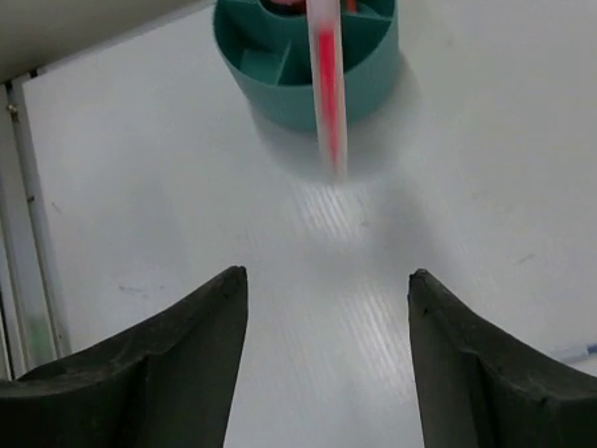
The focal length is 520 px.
The spot at pixel x=347, y=299 or the spot at pixel x=431, y=305, farther from camera?
The spot at pixel x=347, y=299
The spot at pixel x=8, y=44 and the spot at pixel x=226, y=150: which is further from the camera?
The spot at pixel x=8, y=44
What's the depth of the spot at pixel x=51, y=44 in this frame? Round it.
About 59 cm
What is the distance between the camera and the spot at pixel x=298, y=168? Round it.
About 47 cm
What's the camera depth reading for the spot at pixel x=266, y=319? Round it.
About 43 cm
how far apart the spot at pixel x=431, y=305 and the spot at pixel x=298, y=168
Round it.
About 37 cm
